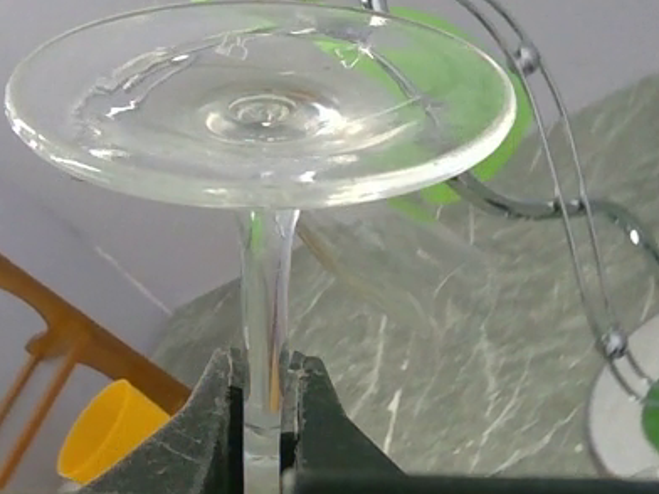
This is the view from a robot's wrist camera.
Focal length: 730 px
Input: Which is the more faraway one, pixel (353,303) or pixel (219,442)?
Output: Pixel (353,303).
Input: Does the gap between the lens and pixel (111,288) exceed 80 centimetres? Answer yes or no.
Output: Yes.
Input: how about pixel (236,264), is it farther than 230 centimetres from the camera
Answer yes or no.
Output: No.
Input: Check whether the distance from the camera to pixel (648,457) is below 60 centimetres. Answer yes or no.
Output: Yes.
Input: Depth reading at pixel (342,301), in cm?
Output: About 75.8 centimetres.
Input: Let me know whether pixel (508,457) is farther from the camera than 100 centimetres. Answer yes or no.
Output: No.
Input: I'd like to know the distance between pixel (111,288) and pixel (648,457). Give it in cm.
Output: About 82.9 centimetres.
